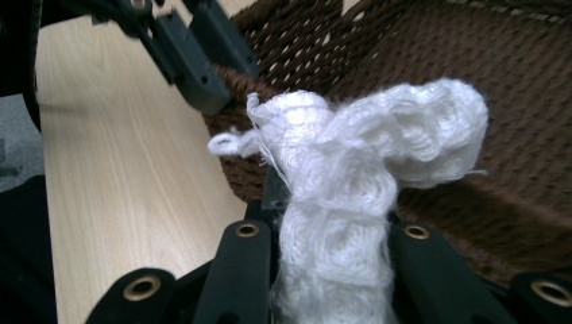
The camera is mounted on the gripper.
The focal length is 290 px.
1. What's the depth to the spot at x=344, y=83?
about 11.5 in
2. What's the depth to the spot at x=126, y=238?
about 8.3 in
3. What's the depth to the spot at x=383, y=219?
about 2.7 in
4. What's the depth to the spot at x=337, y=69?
about 11.0 in
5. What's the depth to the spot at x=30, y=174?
about 41.8 in
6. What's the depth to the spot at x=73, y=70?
about 13.4 in
